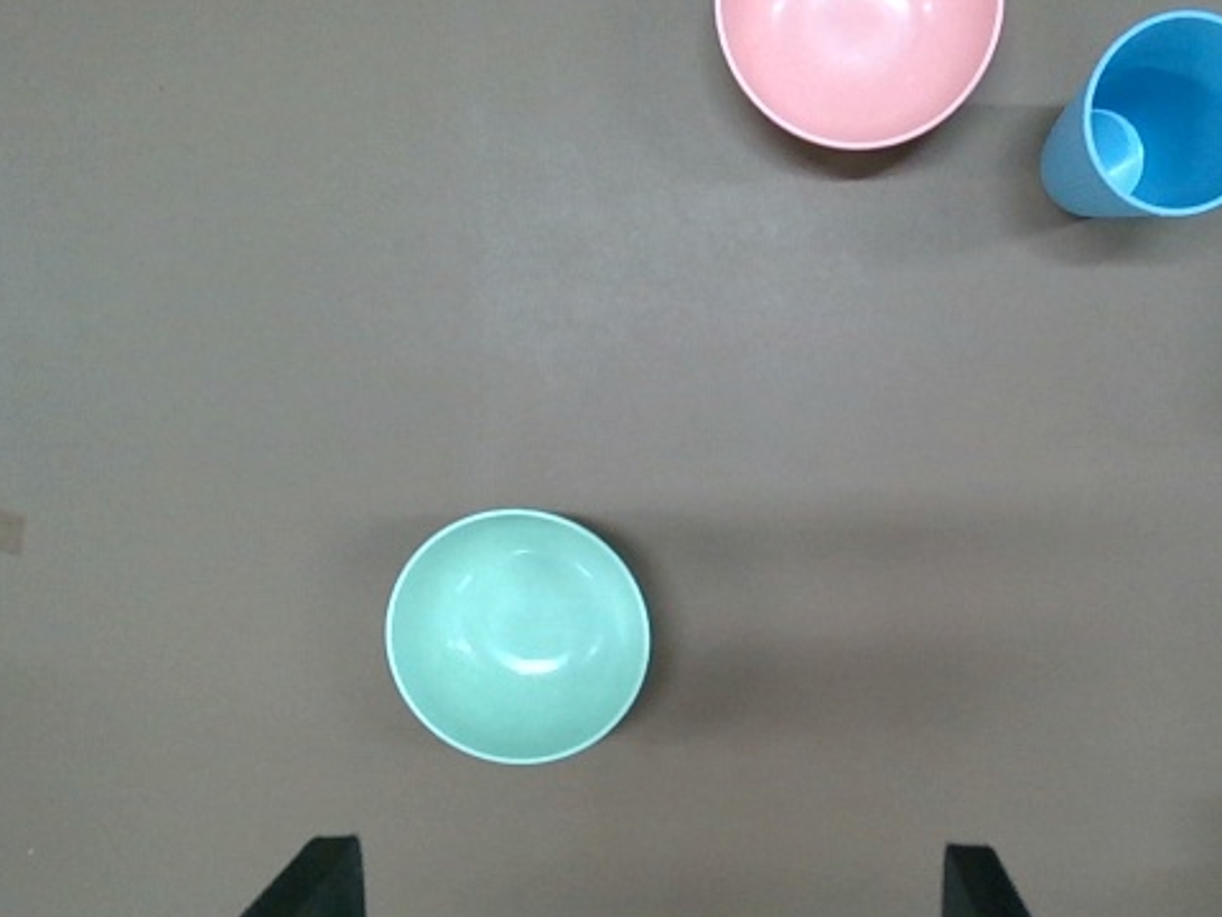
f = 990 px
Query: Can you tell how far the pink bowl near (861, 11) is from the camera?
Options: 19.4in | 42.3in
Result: 19.4in
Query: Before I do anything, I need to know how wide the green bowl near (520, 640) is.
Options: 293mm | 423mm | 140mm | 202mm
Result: 140mm
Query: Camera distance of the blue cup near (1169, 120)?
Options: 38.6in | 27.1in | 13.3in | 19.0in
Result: 19.0in
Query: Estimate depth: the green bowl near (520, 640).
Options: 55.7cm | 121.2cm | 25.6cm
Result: 55.7cm
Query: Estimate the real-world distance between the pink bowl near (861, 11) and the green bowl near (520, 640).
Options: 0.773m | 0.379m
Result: 0.379m
